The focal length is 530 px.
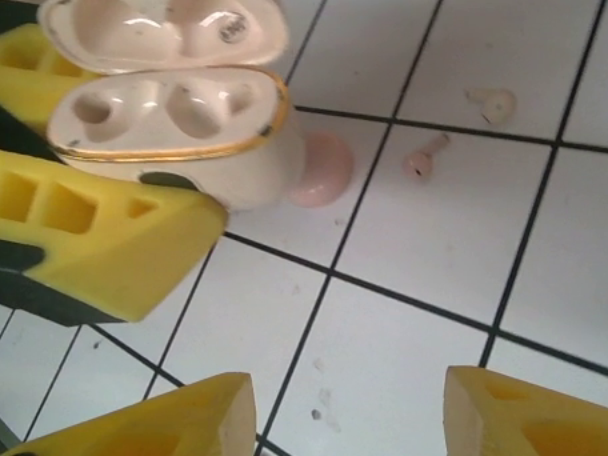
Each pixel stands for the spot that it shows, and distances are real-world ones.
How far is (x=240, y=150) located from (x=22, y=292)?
0.198 ft

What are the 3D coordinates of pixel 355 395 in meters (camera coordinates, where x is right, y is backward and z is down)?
(0.027, -0.275, 0.086)

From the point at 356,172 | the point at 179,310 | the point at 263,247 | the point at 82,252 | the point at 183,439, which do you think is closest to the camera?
the point at 183,439

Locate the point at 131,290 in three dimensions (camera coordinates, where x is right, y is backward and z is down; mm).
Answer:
(-39, -122, 14)

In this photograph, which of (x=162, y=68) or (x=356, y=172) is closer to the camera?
(x=162, y=68)

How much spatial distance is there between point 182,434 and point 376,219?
0.24 m

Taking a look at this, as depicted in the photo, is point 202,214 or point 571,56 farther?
point 571,56

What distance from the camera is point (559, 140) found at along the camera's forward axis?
0.846ft

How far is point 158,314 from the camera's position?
0.38 meters

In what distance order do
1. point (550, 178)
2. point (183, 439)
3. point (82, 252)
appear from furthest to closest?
point (550, 178)
point (82, 252)
point (183, 439)

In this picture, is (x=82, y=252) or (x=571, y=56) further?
(x=571, y=56)

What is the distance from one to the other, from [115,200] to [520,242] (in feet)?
0.66

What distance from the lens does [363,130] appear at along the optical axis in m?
0.33

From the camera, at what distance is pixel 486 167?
27.6 centimetres

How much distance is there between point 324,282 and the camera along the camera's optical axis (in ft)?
1.01

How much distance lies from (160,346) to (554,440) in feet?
1.07

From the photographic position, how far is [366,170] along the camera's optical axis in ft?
1.05

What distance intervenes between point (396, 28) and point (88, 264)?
0.29 metres

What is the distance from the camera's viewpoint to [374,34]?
353 mm

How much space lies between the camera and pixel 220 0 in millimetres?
105

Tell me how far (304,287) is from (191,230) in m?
0.20

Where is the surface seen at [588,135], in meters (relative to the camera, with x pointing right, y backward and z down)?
(0.141, -0.250, -0.046)

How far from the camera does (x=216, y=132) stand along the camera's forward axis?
0.350ft
